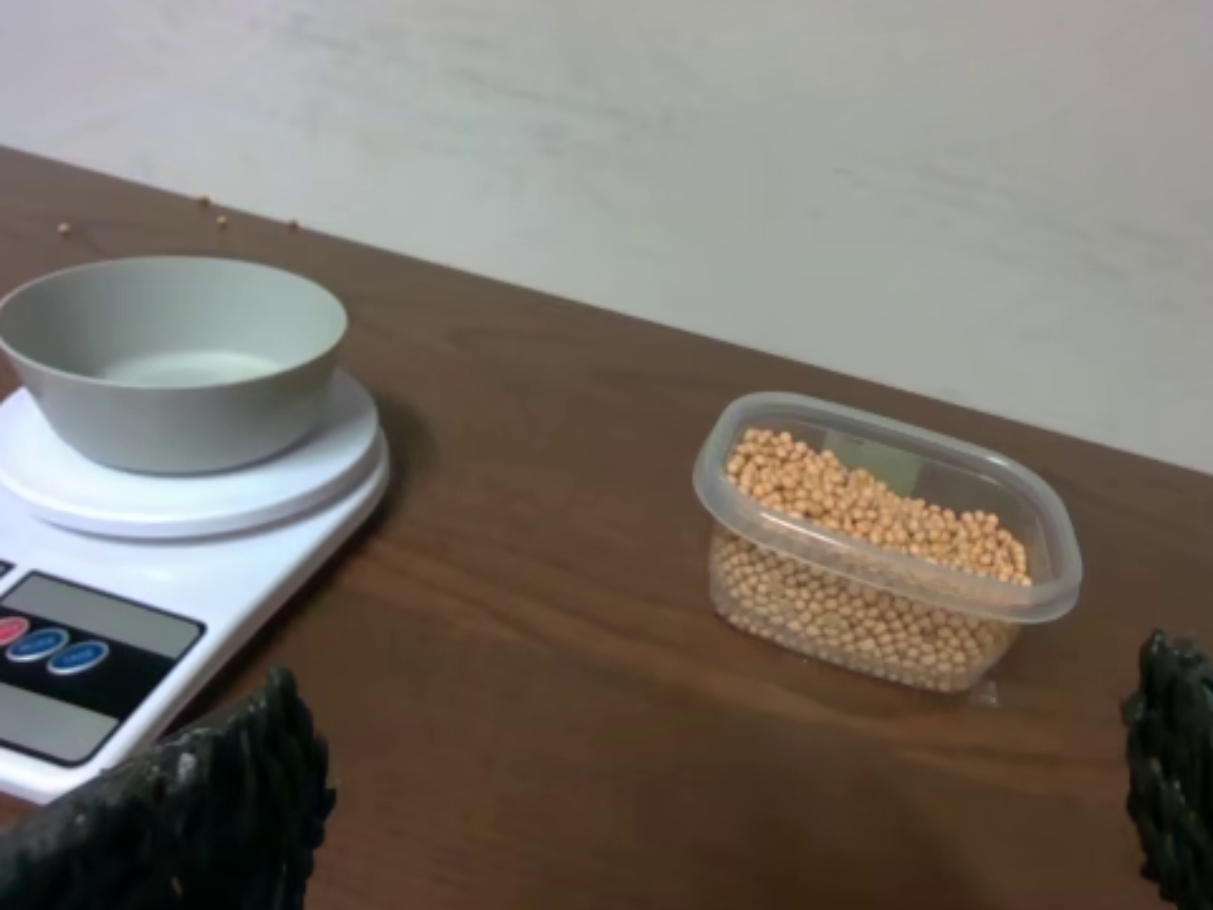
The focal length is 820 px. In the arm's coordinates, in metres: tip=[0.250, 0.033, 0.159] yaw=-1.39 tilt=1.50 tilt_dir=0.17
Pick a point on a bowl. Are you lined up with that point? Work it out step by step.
Bowl: pixel (170, 350)
Where the gripper would land if lowered straight down: below the image
Gap right in the image ≈ -0.225 m
Gap up in the image ≈ 0.273 m
Image right, in the arm's axes = (cos(yaw), sin(yaw)) = (cos(-1.39), sin(-1.39)) = (0.180, -0.984)
Image up, in the arm's axes = (-sin(yaw), cos(yaw)) = (0.984, 0.180)
Move = gap right × image right + gap up × image up = -0.225 × (0.180, -0.984) + 0.273 × (0.984, 0.180) = (0.228, 0.271) m
Target = tip + move = (0.250, 0.033) + (0.228, 0.271) = (0.478, 0.304) m
Length of the move = √(0.228² + 0.271²) = 0.354 m
Lined up (within 0.02 m)? 0.354 ≥ 0.02, so no
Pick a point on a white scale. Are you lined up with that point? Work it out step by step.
White scale: pixel (97, 577)
Where the gripper would land if lowered straight down: below the image
Gap right in the image ≈ -0.187 m
Gap up in the image ≈ 0.157 m
Image right, in the arm's axes = (cos(yaw), sin(yaw)) = (cos(-1.39), sin(-1.39)) = (0.180, -0.984)
Image up, in the arm's axes = (-sin(yaw), cos(yaw)) = (0.984, 0.180)
Move = gap right × image right + gap up × image up = -0.187 × (0.180, -0.984) + 0.157 × (0.984, 0.180) = (0.121, 0.212) m
Target = tip + move = (0.250, 0.033) + (0.121, 0.212) = (0.371, 0.245) m
Length of the move = √(0.121² + 0.212²) = 0.244 m
Lined up (within 0.02 m)? 0.244 ≥ 0.02, so no
